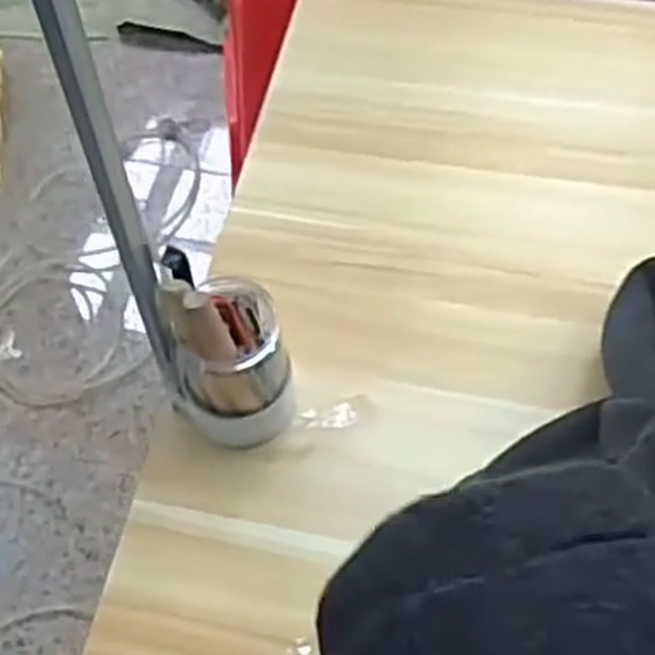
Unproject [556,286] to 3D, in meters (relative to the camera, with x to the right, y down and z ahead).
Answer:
(0.180, -0.031, 0.778)

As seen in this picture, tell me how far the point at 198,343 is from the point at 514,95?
450 millimetres

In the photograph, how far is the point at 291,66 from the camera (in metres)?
0.918

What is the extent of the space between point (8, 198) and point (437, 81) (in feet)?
3.404

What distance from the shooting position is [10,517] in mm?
1435

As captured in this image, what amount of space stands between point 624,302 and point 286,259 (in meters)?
0.260

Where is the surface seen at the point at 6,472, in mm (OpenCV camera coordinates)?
(-509, 230, 1474)

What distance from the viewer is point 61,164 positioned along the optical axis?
1.753 m

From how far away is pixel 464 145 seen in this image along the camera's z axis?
0.904 metres

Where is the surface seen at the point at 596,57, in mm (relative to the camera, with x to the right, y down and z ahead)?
(243, -244, 914)

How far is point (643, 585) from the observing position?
0.209 meters

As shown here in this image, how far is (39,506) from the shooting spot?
1449mm

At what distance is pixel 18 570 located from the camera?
1.390 m

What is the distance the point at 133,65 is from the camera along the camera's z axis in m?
1.939

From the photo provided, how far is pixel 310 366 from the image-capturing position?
0.745 metres

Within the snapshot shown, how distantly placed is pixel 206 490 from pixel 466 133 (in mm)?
422

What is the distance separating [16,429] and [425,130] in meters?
0.910
